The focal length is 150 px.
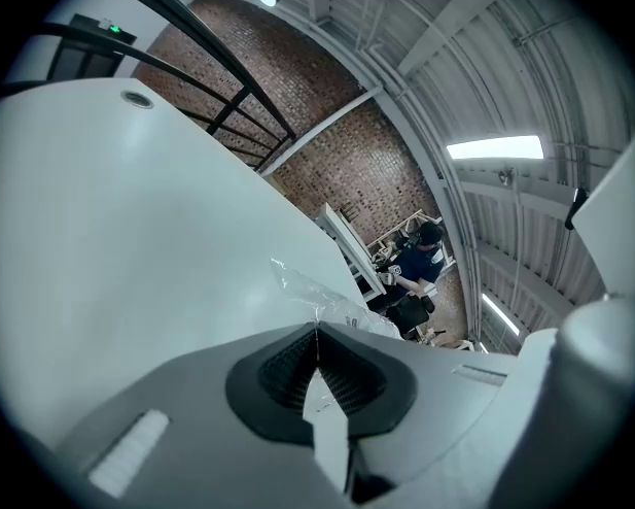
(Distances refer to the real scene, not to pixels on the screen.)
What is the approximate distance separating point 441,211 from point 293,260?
3.27 meters

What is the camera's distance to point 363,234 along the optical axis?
2739 millimetres

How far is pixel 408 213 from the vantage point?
2531mm

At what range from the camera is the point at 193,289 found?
0.346 ft

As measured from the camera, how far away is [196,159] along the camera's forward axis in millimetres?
180

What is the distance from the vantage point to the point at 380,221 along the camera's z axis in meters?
2.62

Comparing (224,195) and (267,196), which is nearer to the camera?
(224,195)

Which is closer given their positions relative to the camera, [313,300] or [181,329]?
[181,329]

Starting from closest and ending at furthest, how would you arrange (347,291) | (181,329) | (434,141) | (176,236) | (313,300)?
(181,329), (176,236), (313,300), (347,291), (434,141)

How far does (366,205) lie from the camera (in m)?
2.50

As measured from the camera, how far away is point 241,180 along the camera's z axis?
269 mm

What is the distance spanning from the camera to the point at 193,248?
0.12m

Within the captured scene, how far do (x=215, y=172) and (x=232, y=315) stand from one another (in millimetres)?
224

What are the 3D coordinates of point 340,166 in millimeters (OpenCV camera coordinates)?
(353, -1368, 2216)

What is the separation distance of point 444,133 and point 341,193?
195.5 centimetres

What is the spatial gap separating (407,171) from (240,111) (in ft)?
8.16

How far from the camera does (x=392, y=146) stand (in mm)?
2027

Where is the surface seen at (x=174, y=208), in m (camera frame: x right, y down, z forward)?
(-0.143, -0.044, 0.120)

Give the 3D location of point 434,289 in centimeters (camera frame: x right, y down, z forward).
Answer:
(276.0, 83.8, 316.1)

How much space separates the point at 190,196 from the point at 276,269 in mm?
144

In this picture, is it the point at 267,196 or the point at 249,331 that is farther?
the point at 267,196

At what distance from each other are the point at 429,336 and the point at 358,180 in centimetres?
339.4

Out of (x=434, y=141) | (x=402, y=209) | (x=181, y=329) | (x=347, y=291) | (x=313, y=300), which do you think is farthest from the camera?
(x=402, y=209)
